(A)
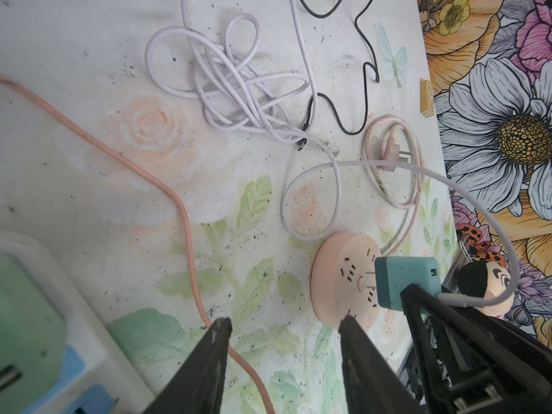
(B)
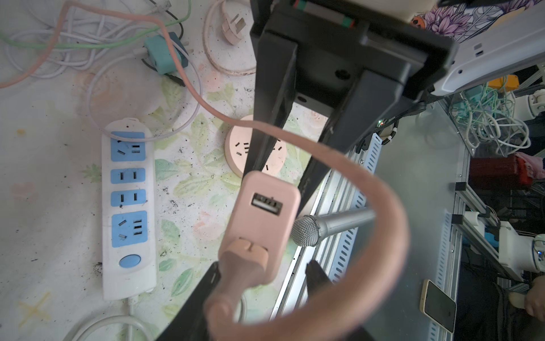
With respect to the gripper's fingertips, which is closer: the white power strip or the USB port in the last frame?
USB port
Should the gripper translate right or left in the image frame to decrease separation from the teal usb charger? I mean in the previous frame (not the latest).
right
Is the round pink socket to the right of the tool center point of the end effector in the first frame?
Yes.
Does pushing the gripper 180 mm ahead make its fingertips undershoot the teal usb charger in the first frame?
No.
